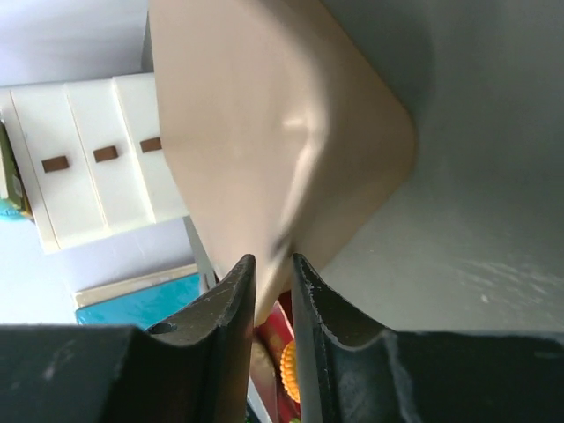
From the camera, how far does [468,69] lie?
0.387 feet

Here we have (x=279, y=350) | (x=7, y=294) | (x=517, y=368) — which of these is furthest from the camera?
(x=7, y=294)

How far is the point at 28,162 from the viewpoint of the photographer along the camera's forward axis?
544mm

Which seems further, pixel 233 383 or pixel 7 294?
pixel 7 294

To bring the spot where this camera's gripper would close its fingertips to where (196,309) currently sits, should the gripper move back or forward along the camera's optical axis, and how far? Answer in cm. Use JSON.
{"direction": "back", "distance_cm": 6.3}

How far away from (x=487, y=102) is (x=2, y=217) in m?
0.737

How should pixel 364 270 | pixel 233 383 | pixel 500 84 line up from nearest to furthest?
pixel 233 383 < pixel 500 84 < pixel 364 270

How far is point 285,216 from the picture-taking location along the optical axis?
5.60 inches

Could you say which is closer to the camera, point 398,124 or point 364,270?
point 398,124

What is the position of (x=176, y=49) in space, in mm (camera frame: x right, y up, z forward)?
(-62, 98, 203)

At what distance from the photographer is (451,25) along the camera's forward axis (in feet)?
0.392

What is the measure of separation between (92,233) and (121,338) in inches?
24.66

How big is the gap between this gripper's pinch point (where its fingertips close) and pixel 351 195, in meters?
0.044

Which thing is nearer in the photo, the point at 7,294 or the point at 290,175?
the point at 290,175

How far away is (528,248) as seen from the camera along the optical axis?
0.116 meters

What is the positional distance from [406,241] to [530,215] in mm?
60

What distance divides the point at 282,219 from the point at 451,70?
3.33 inches

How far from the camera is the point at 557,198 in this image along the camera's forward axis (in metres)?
0.104

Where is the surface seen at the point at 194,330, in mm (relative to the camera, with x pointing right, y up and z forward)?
(-18, -24, 70)

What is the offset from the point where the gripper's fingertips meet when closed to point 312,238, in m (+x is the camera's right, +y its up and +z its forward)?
(0.019, 0.008, 0.020)

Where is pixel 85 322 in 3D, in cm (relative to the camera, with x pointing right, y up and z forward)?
(-45.6, -25.1, 79.6)

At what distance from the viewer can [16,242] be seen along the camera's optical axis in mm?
749

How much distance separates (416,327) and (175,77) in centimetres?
20.3

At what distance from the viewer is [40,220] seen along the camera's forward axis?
54.8 centimetres

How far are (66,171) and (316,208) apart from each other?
0.564 meters

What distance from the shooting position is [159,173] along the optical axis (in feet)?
2.015

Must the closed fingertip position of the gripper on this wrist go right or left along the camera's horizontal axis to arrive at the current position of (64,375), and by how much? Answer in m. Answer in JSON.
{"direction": "left", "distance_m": 0.016}
